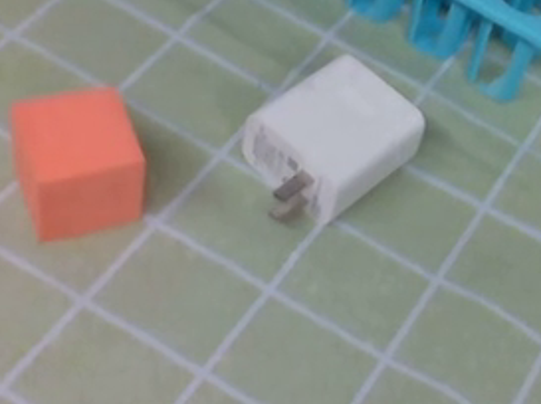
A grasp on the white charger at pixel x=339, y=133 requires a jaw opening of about 5.9cm.
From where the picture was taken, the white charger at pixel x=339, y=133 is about 43.4cm away.
